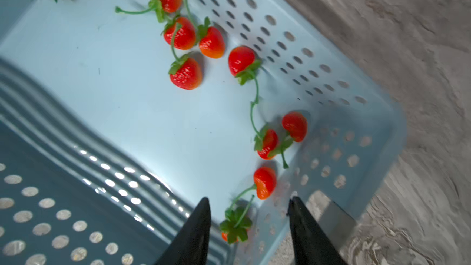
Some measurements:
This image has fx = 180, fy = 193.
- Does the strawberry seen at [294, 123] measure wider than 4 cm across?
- No
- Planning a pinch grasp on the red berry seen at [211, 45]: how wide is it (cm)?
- About 2.1 cm across.
